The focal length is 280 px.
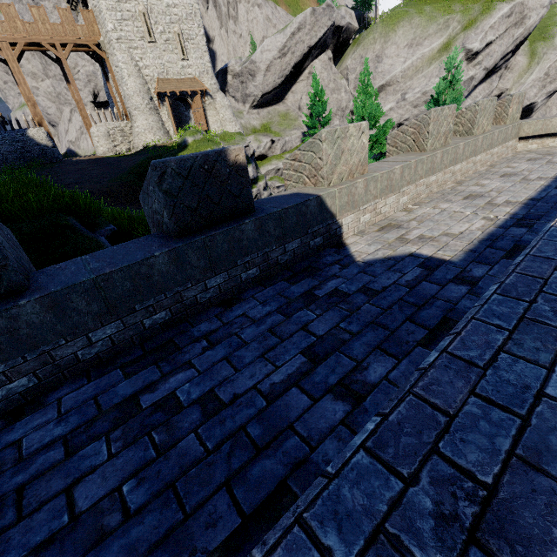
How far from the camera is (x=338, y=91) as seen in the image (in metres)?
40.0

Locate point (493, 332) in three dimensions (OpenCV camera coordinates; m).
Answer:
(1.25, 0.31, 1.62)

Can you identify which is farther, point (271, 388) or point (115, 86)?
point (115, 86)

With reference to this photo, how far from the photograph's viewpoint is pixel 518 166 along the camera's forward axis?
890cm

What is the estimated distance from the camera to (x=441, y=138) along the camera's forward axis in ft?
24.8

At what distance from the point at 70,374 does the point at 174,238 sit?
6.58ft

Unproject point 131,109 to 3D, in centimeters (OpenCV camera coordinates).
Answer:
(-1506, -1739, 2861)

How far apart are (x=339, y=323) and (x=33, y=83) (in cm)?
7879

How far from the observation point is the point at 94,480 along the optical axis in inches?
86.0

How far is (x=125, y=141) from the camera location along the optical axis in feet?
101

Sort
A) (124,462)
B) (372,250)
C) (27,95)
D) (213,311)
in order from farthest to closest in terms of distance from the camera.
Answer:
(27,95)
(372,250)
(213,311)
(124,462)

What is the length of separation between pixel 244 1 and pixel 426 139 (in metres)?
63.8

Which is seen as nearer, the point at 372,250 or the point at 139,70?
the point at 372,250

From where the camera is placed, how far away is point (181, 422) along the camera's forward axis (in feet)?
8.34

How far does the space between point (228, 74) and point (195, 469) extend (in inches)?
1944

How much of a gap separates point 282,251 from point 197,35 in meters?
37.2

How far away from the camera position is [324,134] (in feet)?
16.0

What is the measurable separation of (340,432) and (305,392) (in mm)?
509

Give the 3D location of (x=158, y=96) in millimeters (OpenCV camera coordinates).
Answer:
(-12488, -19027, 29062)

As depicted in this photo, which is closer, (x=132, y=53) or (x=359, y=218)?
(x=359, y=218)

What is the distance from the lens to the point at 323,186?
17.5 feet

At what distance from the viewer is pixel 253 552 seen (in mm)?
949

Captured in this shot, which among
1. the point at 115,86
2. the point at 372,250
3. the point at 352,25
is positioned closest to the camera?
the point at 372,250
